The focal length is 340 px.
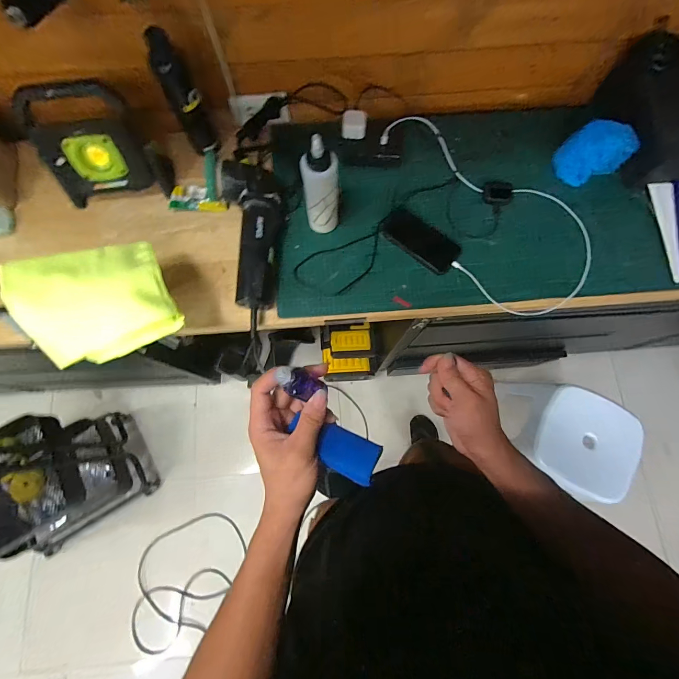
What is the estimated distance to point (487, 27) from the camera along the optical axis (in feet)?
2.159

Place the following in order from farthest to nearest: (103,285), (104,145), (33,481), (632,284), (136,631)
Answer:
(136,631), (33,481), (632,284), (104,145), (103,285)

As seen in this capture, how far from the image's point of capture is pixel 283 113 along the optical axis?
0.773 metres

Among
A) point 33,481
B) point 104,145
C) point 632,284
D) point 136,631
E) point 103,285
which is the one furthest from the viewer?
point 136,631

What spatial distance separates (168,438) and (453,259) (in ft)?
4.343

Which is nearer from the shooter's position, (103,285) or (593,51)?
(103,285)

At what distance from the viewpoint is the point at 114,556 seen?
1442 mm

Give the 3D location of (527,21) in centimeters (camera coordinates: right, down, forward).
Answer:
(36.3, -61.7, 66.7)

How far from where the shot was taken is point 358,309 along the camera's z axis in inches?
26.49

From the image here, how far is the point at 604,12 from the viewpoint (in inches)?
25.25

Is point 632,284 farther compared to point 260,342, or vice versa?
point 260,342

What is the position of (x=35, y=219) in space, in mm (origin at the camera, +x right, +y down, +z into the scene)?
(-624, -246, 706)

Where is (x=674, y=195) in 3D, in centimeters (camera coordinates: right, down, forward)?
(68.0, -29.3, 70.0)

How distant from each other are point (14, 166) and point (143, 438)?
106.2cm

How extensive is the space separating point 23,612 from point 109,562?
29.5 centimetres

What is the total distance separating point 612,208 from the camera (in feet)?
2.340

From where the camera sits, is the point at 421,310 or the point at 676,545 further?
the point at 676,545

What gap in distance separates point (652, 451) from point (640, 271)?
1190 millimetres

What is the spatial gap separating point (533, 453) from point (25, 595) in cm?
187.4

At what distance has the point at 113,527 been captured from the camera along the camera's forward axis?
1.388 m

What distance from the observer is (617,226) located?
0.698 m

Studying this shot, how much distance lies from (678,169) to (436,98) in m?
0.516

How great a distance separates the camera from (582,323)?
1.159m
